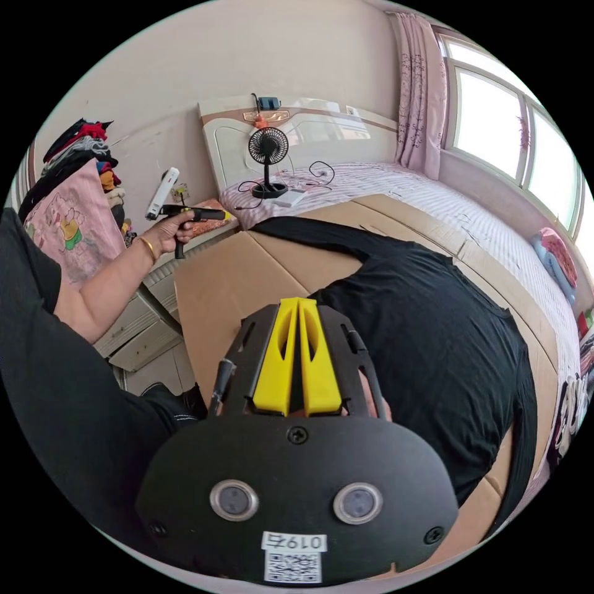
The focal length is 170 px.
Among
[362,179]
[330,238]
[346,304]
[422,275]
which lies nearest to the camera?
[346,304]

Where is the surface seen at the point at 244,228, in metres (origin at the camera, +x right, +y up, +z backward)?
(-0.305, 0.401, -0.901)

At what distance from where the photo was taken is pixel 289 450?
1.58 inches

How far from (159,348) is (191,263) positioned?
1.084 meters

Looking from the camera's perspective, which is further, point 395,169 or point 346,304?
point 395,169

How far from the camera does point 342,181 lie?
1.181 meters

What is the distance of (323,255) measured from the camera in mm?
538

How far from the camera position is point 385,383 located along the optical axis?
282mm

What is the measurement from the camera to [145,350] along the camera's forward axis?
103.6 cm

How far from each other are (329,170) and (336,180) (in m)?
0.306

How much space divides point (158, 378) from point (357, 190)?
2117mm

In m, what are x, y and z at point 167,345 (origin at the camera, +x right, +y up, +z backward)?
(-1.094, -0.382, -1.183)

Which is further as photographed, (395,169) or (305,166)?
(395,169)

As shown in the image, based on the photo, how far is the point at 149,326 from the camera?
95.7cm

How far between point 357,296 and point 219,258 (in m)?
0.469

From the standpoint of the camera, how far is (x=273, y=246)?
58.3 cm

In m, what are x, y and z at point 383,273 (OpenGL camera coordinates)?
(0.247, 0.078, -0.466)

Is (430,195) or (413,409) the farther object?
(430,195)

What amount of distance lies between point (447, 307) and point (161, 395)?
781 mm

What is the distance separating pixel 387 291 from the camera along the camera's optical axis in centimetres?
42.4

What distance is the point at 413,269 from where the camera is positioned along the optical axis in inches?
18.98

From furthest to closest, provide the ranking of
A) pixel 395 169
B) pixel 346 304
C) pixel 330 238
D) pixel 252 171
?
pixel 395 169
pixel 252 171
pixel 330 238
pixel 346 304

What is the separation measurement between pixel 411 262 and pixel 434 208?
0.996m
